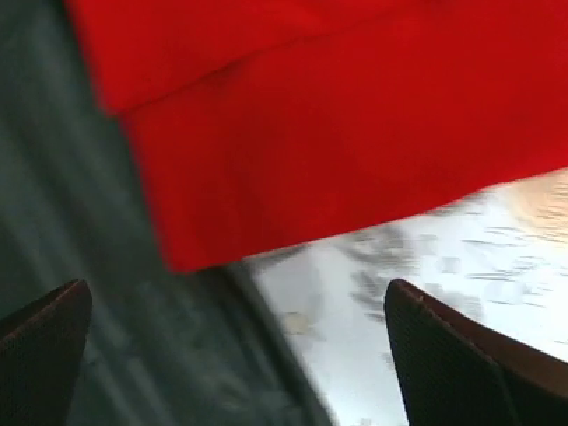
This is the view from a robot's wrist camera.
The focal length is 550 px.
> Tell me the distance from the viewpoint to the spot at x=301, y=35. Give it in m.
Roughly 0.176 metres from the viewpoint.
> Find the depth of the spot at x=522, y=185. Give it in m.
Its depth is about 0.182 metres.
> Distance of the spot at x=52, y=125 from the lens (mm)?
Around 197 millimetres.
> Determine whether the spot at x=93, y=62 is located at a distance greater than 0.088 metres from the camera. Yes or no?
yes
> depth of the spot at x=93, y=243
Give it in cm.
I'd estimate 20.4 centimetres.
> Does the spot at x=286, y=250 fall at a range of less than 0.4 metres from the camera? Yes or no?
yes
